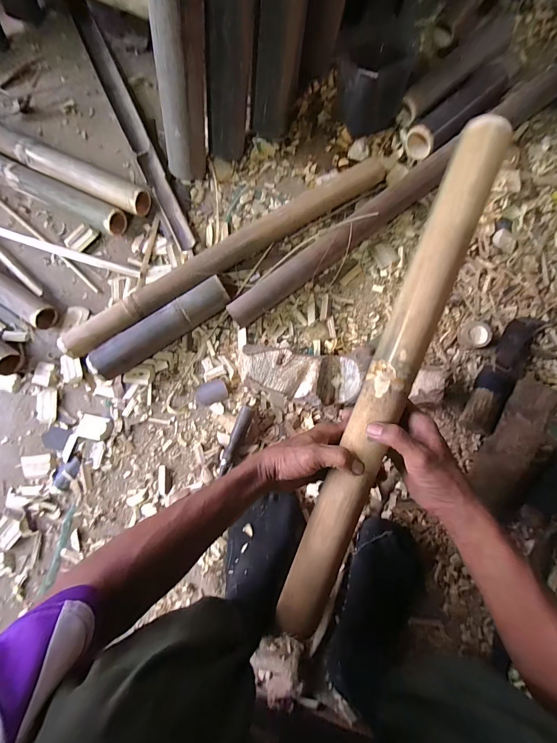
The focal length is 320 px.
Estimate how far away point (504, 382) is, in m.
0.522
